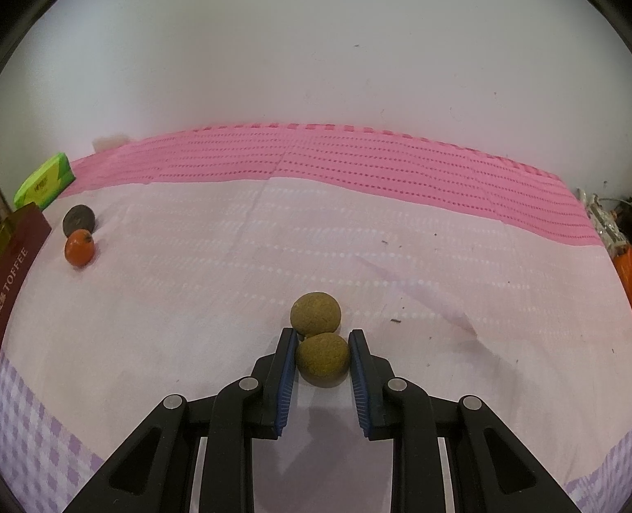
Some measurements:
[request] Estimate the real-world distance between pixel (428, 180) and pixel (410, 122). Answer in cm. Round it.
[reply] Approximately 12 cm.
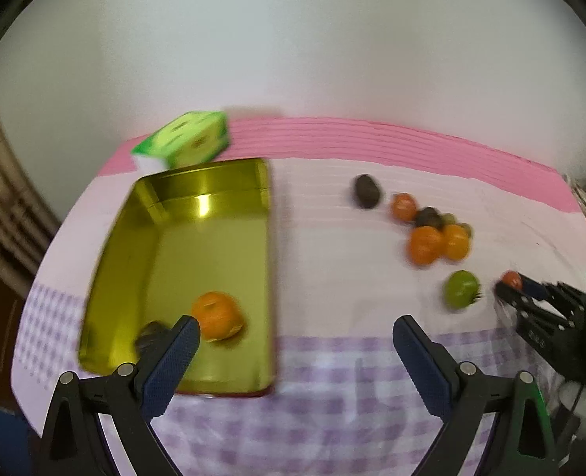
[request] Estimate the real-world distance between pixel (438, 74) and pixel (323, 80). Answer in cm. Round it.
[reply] Approximately 22 cm.
